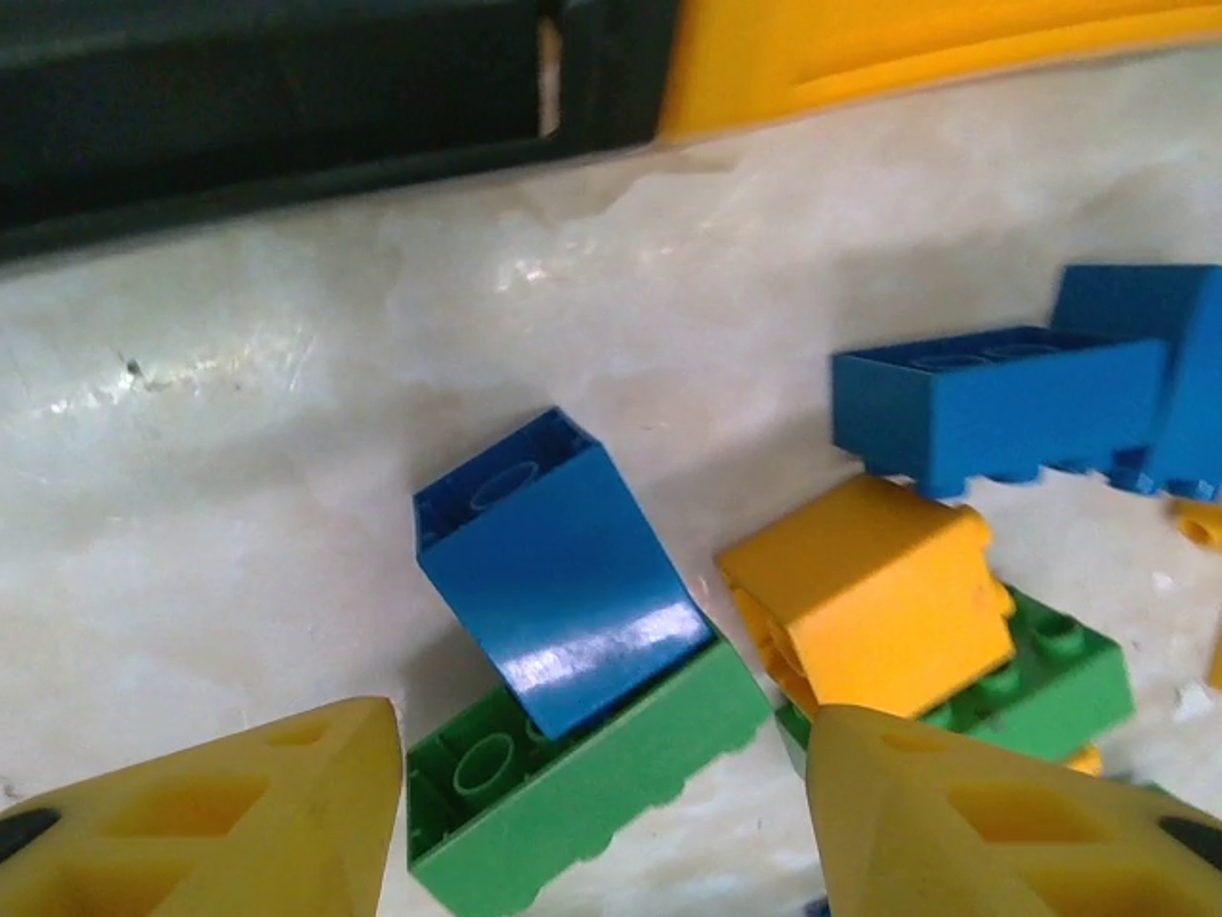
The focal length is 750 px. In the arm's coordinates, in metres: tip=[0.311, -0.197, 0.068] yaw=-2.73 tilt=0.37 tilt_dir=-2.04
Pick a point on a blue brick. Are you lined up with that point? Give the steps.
Blue brick: at (1169, 304)
Where the gripper would land: (561, 654)
Gap right in the picture ≈ 0.115 m
Gap up in the picture ≈ 0.053 m
Picture right, in the arm's axes = (cos(yaw), sin(yaw)) = (cos(-2.73), sin(-2.73)) = (-0.916, -0.400)
Picture up, in the arm's axes = (-sin(yaw), cos(yaw)) = (0.400, -0.916)
Move = gap right × picture right + gap up × picture up = 0.115 × (-0.916, -0.400) + 0.053 × (0.400, -0.916) = (-0.084, -0.095) m
New position = tip + move = (0.311, -0.197) + (-0.084, -0.095) = (0.227, -0.292) m
Distance to move = √((-0.084)² + (-0.095)²) = 0.127 m
Lined up (within 0.02 m)? 0.127 ≥ 0.02, so no
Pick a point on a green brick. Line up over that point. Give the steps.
Green brick: at (506, 803)
Where the gripper would land: (561, 654)
Gap right in the picture ≈ -0.008 m
Gap up in the picture ≈ -0.027 m
Picture right, in the arm's axes = (cos(yaw), sin(yaw)) = (cos(-2.73), sin(-2.73)) = (-0.916, -0.400)
Picture up, in the arm's axes = (-sin(yaw), cos(yaw)) = (0.400, -0.916)
Move = gap right × picture right + gap up × picture up = -0.008 × (-0.916, -0.400) + (-0.027) × (0.400, -0.916) = (-0.003, 0.028) m
New position = tip + move = (0.311, -0.197) + (-0.003, 0.028) = (0.308, -0.169) m
Distance to move = √((-0.003)² + 0.028²) = 0.028 m
Lined up before the move (within 0.02 m)? 0.028 ≥ 0.02, so no
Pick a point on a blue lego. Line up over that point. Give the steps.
Blue lego: at (537, 543)
Where the gripper would land: (561, 654)
Gap right in the picture ≈ -0.003 m
Gap up in the picture ≈ 0.018 m
Picture right, in the arm's axes = (cos(yaw), sin(yaw)) = (cos(-2.73), sin(-2.73)) = (-0.916, -0.400)
Picture up, in the arm's axes = (-sin(yaw), cos(yaw)) = (0.400, -0.916)
Move = gap right × picture right + gap up × picture up = -0.003 × (-0.916, -0.400) + 0.018 × (0.400, -0.916) = (0.010, -0.015) m
New position = tip + move = (0.311, -0.197) + (0.010, -0.015) = (0.321, -0.212) m
Distance to move = √(0.010² + (-0.015)²) = 0.018 m
Lined up before the move (within 0.02 m)? 0.018 < 0.02, so yes
